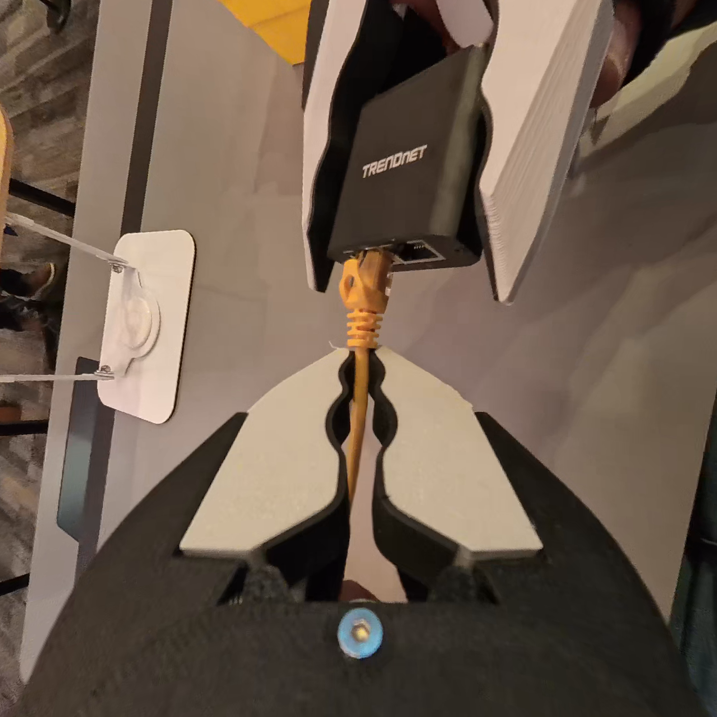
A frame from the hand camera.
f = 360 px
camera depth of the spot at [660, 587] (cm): 19.2
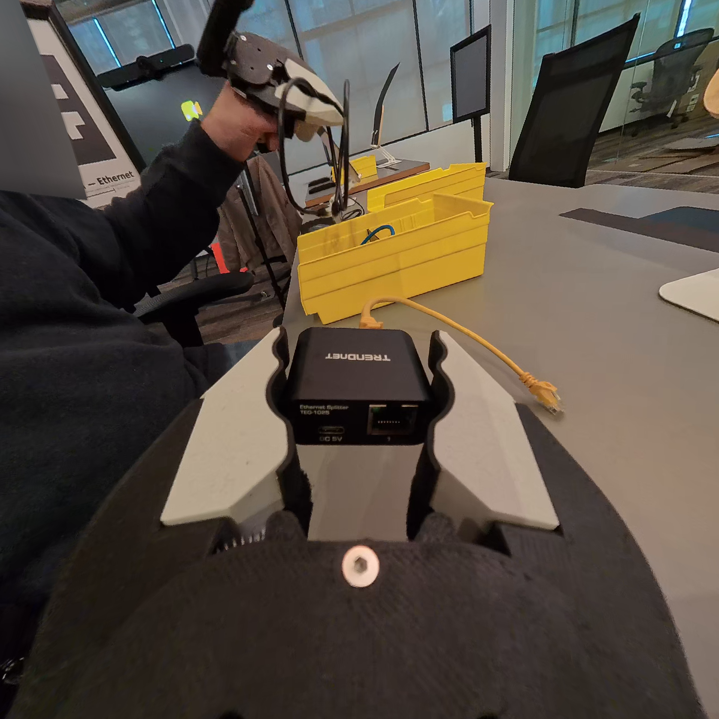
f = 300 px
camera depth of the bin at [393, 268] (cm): 43.7
